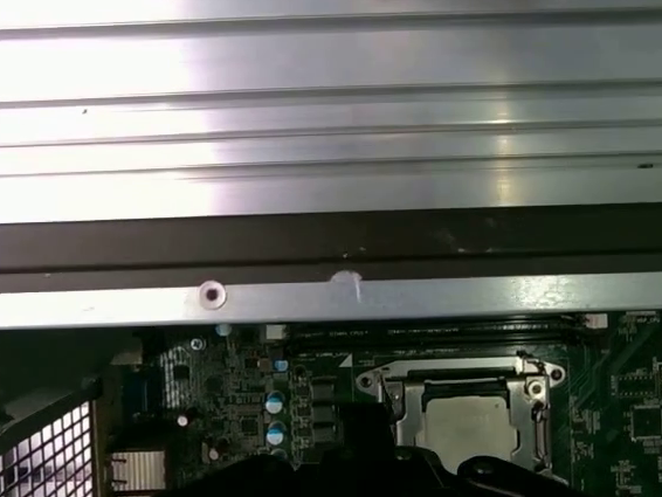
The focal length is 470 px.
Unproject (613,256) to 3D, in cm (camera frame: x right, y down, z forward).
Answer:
(4.8, 0.1, 7.8)

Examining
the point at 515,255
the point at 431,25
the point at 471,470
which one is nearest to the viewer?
the point at 515,255

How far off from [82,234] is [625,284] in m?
0.093

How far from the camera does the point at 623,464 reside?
0.228 meters

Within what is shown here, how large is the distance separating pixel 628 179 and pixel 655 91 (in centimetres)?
5.0

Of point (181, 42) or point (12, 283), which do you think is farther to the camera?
point (181, 42)

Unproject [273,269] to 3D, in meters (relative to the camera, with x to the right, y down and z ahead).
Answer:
(-0.010, 0.004, 0.079)

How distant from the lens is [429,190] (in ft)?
0.844

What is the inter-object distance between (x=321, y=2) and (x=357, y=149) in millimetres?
82

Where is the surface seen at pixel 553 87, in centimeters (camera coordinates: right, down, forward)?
(12.3, -8.9, 25.2)

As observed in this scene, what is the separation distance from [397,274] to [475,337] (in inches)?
6.39

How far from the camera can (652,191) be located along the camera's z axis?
255 millimetres

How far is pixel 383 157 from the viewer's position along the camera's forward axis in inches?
10.11

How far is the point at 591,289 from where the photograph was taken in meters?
0.078

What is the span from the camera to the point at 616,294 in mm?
78

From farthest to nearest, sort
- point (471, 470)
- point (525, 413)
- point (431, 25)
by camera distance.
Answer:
1. point (431, 25)
2. point (525, 413)
3. point (471, 470)

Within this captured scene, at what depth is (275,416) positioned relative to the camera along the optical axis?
228 millimetres

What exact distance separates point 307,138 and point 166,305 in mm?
191

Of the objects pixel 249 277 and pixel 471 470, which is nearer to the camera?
pixel 249 277

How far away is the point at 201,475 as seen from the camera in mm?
230

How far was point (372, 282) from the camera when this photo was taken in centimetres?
7.9

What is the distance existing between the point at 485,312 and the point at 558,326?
0.557 feet

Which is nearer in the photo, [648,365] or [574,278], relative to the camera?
[574,278]
